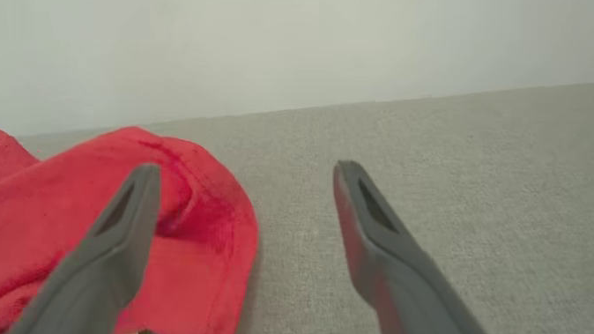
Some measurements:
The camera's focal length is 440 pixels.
- What distance separates the surface at column 361, row 6 from the camera?
a. 128.3 cm
b. 84.0 cm
c. 55.0 cm
- c.
- What distance separates the surface at column 477, row 10 from the camera?
a. 54.8 cm
b. 95.6 cm
c. 166.7 cm
- a.
- What distance separates the surface at column 464, row 108 from the camera?
a. 9.6 cm
b. 19.9 cm
c. 40.9 cm
- c.
- What distance separates the surface at column 4, row 158 from the camera?
a. 28.6 cm
b. 44.3 cm
- a.
- What distance separates the surface at column 268, row 134 from the camera?
a. 40.1 cm
b. 26.7 cm
- a.
- What distance separates the surface at column 131, row 280 from the camera?
a. 8.4 cm
b. 4.3 cm
- a.
